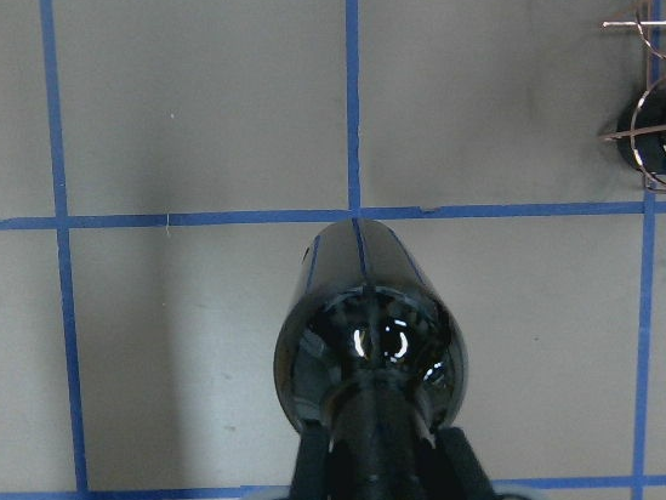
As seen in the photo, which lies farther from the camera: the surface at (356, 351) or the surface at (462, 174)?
Looks like the surface at (462, 174).

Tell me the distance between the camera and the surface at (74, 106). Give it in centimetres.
It's roughly 45.5 centimetres from the lens.

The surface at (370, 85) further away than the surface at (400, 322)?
yes

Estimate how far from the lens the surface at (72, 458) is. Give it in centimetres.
48.8 centimetres from the camera.

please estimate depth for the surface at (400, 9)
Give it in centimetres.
Maybe 44.3 centimetres.

